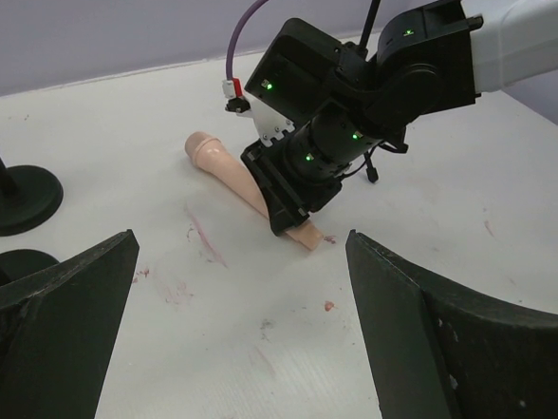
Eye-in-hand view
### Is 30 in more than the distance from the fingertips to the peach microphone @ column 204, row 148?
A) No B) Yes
B)

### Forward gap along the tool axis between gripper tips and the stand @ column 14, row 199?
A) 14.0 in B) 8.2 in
B)

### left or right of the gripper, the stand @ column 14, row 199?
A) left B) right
A)

